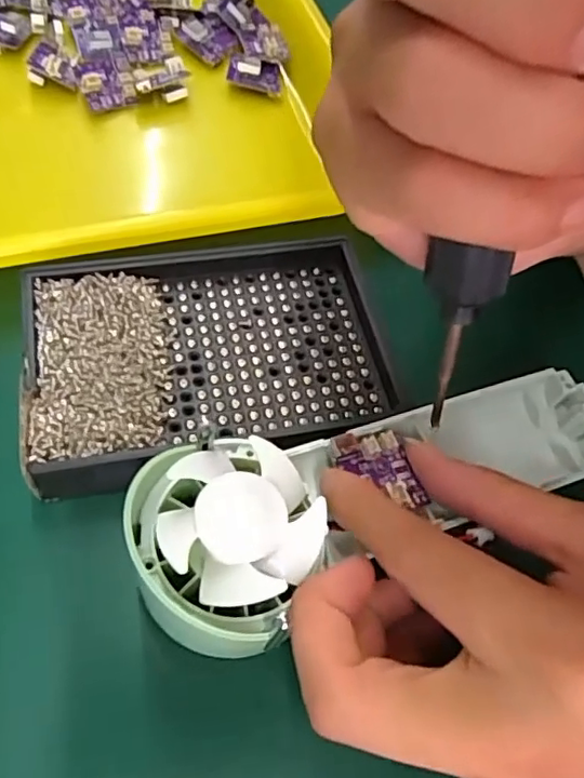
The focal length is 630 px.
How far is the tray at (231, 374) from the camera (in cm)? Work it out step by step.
Edge pixels: (21, 391), (386, 351)
Actual size ≈ 14.0 cm
Size in the image = √((386 - 21)² + (391 - 351)²) = 367 px
Depth = focal length · actual size / size in the image = 630 · 14.0 / 367 = 24.0 cm
